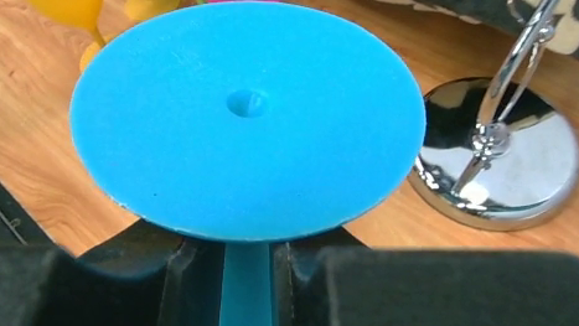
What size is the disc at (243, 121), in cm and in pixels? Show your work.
Physical span ≈ 7.2 cm
Edge pixels: (71, 121), (424, 121)
Span in pixels = 424 − 71 = 353 px
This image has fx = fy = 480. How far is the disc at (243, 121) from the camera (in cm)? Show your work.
Depth = focal length × physical span / span in pixels = 480 × 7.2 / 353 = 9.8 cm
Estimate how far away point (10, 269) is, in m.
0.033
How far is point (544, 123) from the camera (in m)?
0.414
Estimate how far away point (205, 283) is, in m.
0.091
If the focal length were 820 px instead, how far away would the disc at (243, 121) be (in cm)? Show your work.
Depth = focal length × physical span / span in pixels = 820 × 7.2 / 353 = 16.7 cm
